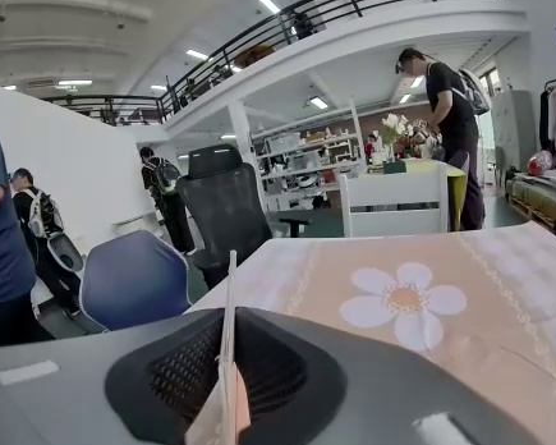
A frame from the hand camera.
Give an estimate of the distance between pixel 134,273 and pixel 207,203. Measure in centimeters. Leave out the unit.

55.7

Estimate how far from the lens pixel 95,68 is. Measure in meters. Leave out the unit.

3.312

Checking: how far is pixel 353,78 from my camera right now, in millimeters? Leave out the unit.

3710

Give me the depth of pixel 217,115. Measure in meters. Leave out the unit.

4.068

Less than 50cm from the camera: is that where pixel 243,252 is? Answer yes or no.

no

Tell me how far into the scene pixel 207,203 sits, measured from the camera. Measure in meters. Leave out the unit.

1.057

